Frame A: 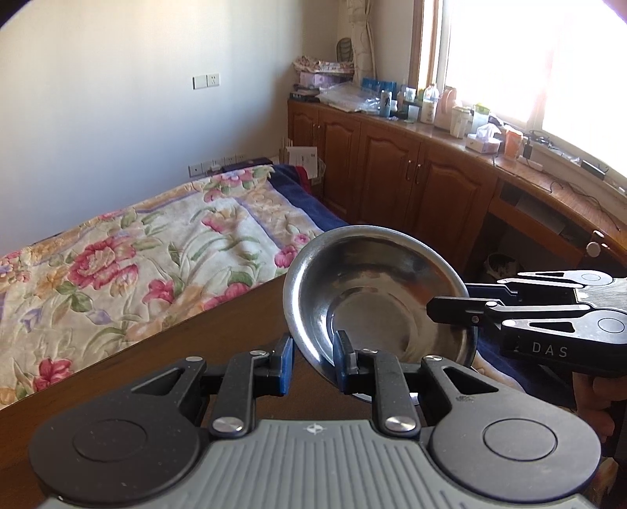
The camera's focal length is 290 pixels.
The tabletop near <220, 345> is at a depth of 0.3 meters.
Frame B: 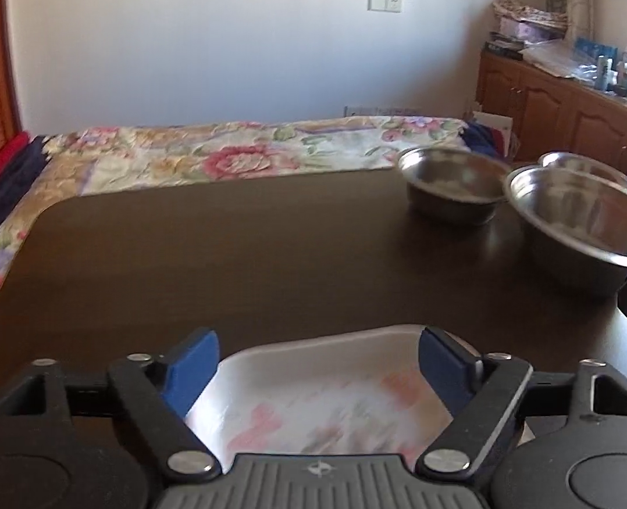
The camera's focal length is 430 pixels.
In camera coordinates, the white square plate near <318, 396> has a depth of 0.2 meters.
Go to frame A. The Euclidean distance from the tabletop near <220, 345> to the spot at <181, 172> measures 1.8 meters.
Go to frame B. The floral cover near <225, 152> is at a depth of 1.2 meters.
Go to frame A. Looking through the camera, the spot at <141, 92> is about 1.2 meters away.
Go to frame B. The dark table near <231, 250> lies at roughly 0.4 meters from the camera.
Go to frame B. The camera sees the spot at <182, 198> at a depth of 0.4 meters.
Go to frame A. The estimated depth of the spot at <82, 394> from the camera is 0.2 meters.
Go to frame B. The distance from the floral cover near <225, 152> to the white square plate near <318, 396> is 1.1 meters.
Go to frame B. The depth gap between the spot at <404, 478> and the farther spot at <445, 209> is 0.3 meters.
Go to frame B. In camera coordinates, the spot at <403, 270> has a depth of 0.3 meters.
